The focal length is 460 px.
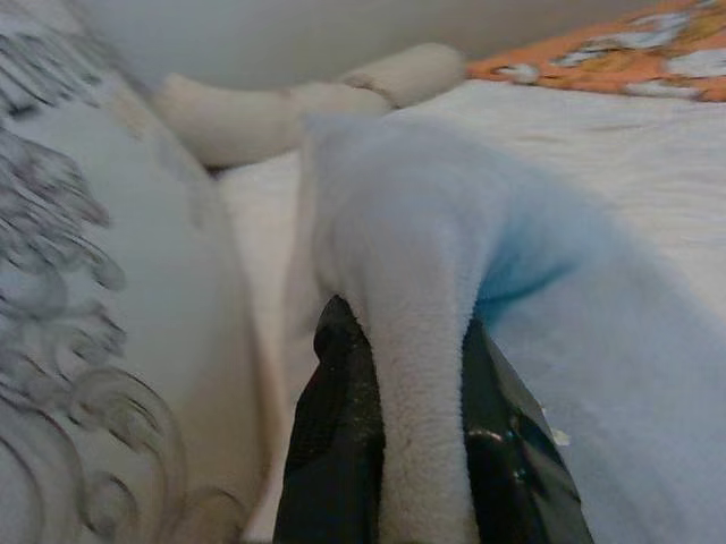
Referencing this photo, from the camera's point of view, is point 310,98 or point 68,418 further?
point 310,98

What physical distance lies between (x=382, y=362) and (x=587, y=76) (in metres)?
1.051

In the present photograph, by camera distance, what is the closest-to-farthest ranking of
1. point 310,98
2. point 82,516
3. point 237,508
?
point 82,516 → point 237,508 → point 310,98

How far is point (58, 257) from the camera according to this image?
0.615 ft

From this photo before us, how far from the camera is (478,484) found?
2.28 inches

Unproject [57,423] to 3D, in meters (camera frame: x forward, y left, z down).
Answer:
(0.141, 0.094, 0.045)

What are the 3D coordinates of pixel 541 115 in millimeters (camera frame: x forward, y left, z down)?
(838, -322, -293)

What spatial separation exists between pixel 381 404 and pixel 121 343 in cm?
16.5

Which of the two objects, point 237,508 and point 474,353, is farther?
point 237,508

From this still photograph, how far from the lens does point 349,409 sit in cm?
6.3

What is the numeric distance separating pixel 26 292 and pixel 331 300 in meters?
0.136

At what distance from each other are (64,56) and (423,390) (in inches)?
19.92

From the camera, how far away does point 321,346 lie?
0.075 metres

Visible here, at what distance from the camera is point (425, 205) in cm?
8.8

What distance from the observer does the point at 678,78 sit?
0.792 metres

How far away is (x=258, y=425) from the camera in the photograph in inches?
11.70

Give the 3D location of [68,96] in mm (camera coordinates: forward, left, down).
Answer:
(334, 216, -130)

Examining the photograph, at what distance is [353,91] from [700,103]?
670 millimetres

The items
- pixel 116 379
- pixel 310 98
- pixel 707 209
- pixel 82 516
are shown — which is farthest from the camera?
pixel 310 98

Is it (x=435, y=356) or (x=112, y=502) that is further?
(x=112, y=502)

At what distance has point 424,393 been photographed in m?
0.062

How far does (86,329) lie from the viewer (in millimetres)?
177
